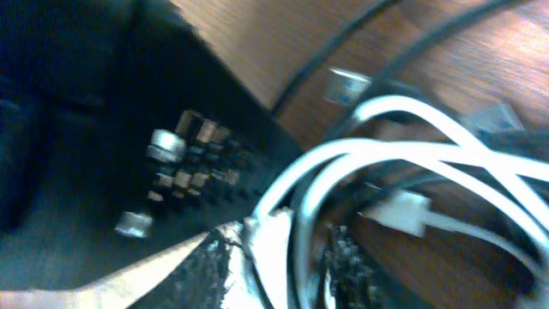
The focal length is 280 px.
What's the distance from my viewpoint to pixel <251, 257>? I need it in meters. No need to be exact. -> Approximately 0.09 m.
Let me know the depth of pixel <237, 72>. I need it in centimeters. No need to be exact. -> That's 15 cm.
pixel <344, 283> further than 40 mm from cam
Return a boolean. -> true
